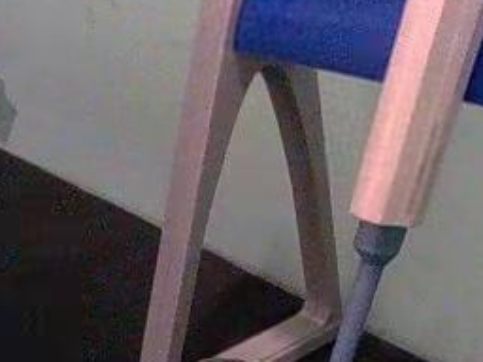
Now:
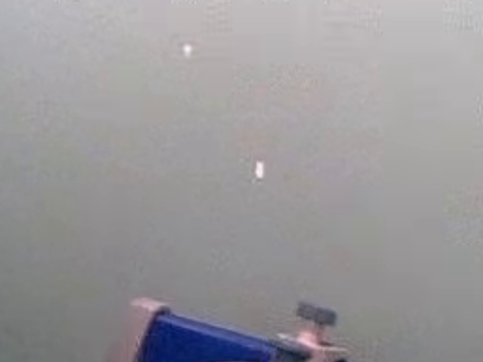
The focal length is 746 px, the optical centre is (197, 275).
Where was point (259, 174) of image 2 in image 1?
out of view
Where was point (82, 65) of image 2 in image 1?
out of view
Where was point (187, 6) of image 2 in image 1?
out of view
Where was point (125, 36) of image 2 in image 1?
out of view
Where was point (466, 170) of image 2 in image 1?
out of view
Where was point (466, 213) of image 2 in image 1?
out of view
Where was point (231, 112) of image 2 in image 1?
out of view
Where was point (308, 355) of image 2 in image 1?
out of view
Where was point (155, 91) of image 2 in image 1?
out of view
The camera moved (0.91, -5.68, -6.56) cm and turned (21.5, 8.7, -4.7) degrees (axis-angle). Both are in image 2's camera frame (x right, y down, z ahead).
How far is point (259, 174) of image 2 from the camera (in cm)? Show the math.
In image 1: out of view, so can't triangulate
Depth ≈ 51.2 cm
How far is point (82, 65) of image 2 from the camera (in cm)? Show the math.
In image 1: out of view, so can't triangulate
Depth ≈ 63.1 cm
